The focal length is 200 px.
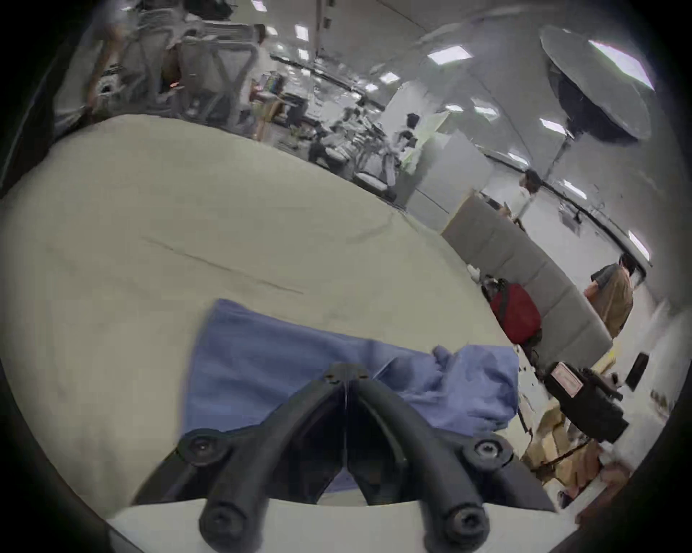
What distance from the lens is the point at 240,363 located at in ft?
0.448

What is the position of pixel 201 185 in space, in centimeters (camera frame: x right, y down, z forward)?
(-26.3, -16.8, 28.8)

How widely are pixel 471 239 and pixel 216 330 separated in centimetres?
120.7

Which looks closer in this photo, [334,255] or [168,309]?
[168,309]

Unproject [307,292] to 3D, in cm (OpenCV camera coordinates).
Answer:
(-4.8, 1.9, 24.8)

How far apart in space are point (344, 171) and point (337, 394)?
12.809 feet

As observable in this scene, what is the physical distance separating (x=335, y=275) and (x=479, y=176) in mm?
3619

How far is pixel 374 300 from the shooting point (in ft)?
1.018

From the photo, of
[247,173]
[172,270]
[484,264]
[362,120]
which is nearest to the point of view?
[172,270]

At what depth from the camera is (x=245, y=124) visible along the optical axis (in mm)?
984

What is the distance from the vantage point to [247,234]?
0.264 m

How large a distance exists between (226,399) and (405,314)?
0.283 meters

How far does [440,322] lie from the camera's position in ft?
1.231

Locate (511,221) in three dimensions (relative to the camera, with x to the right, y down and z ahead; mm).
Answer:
(837, -281, 797)

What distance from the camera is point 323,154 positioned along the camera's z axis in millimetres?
3142

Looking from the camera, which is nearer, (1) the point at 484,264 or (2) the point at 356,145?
(1) the point at 484,264

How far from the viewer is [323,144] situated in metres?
3.114

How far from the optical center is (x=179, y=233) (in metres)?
0.195

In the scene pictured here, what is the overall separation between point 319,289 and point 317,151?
365.0cm

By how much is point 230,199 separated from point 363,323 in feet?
0.975

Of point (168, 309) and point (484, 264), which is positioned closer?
point (168, 309)

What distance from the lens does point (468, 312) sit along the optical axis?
0.507 m

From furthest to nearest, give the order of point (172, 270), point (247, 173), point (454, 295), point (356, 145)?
1. point (356, 145)
2. point (454, 295)
3. point (247, 173)
4. point (172, 270)
